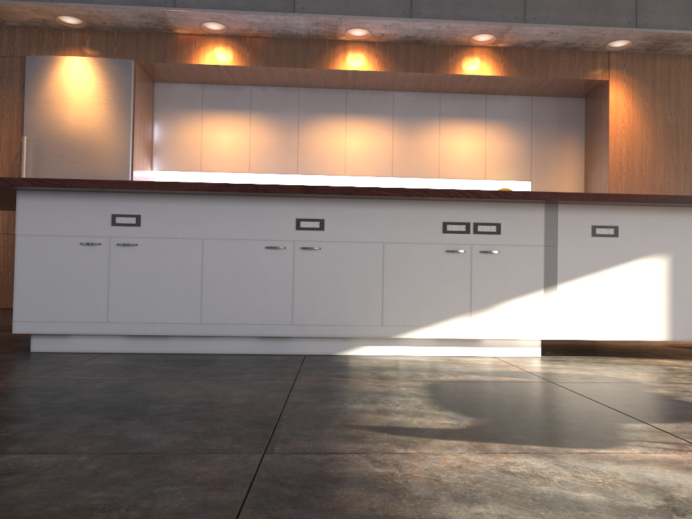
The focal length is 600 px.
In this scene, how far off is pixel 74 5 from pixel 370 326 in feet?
12.7

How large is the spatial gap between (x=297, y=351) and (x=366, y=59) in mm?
3287

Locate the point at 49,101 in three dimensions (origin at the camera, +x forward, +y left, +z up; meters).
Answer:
(5.38, 2.89, 1.54)

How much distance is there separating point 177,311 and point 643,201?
8.99 ft

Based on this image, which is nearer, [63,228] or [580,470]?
[580,470]

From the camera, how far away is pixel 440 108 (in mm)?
6214

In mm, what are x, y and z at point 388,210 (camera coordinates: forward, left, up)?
(3480, -97, 361)

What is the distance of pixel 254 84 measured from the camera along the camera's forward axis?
606cm

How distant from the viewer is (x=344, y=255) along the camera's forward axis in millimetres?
3458

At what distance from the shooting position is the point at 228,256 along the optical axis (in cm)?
342

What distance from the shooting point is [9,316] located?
5.42 m

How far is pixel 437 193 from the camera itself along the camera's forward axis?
11.1 feet

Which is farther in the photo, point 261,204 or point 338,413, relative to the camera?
point 261,204

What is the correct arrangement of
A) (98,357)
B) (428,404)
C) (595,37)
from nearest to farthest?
(428,404) < (98,357) < (595,37)

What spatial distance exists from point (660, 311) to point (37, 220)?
143 inches

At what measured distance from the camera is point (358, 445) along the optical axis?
1492mm

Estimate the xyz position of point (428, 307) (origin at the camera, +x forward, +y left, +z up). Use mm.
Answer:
(3480, -333, -201)

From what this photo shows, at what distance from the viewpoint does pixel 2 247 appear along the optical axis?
17.6 feet

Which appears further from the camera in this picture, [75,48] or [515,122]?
[515,122]

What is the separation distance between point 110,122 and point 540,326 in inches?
165

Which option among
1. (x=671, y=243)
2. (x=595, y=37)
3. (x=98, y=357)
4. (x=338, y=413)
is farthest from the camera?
(x=595, y=37)

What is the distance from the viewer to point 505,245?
11.5 ft

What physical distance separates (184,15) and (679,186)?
15.8ft
